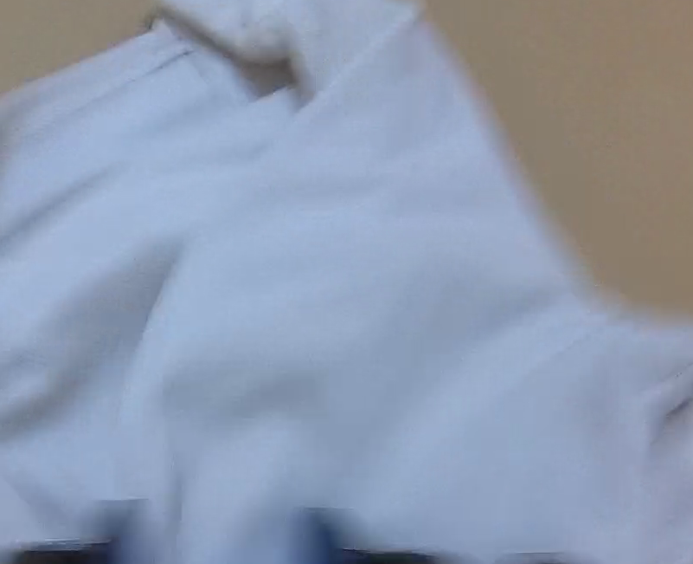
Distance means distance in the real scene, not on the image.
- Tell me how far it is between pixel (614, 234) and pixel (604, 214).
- Around 0.9 centimetres.
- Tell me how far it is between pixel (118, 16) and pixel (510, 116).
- Around 18.7 centimetres.
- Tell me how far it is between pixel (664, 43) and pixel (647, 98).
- Around 6.1 centimetres.
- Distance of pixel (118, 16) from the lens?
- Around 28.4 centimetres.
